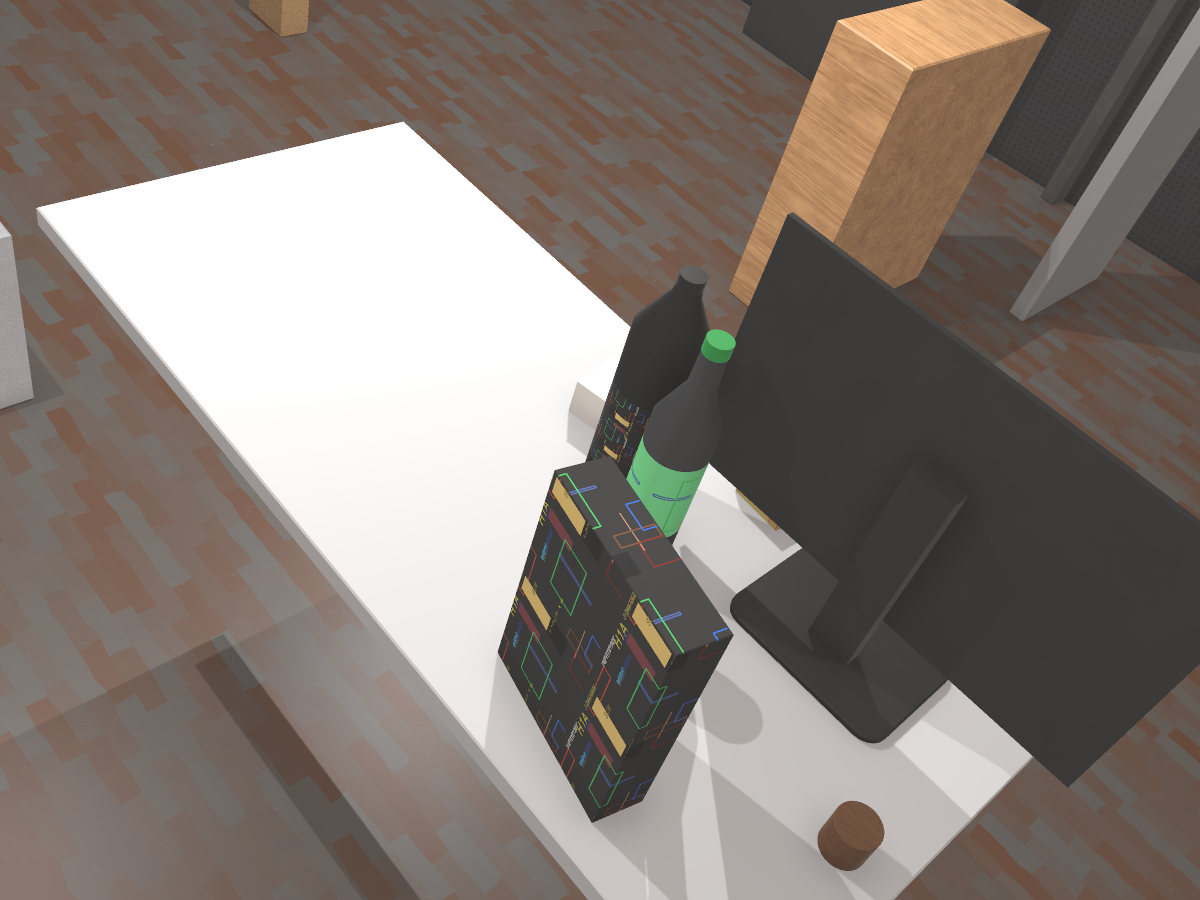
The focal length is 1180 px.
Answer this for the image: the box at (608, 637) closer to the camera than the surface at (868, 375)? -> Yes
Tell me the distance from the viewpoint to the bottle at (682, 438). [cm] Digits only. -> 119.9
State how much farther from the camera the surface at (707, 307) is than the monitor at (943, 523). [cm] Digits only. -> 187.9
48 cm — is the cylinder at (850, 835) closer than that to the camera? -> No
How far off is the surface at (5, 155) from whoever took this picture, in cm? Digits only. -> 274.8
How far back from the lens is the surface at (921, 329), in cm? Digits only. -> 108.1
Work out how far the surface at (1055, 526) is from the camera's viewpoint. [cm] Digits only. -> 105.8
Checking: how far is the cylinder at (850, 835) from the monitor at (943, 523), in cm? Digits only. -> 30.4
